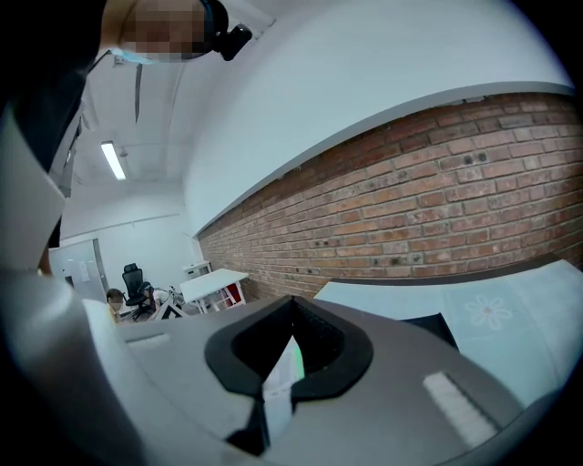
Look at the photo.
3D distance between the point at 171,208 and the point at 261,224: 342.2 cm
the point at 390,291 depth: 45.7 cm
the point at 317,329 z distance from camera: 7.6 cm
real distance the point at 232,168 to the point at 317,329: 120.6 cm
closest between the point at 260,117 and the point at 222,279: the point at 260,117
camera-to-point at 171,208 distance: 286.6 cm
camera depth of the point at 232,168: 101.5 cm
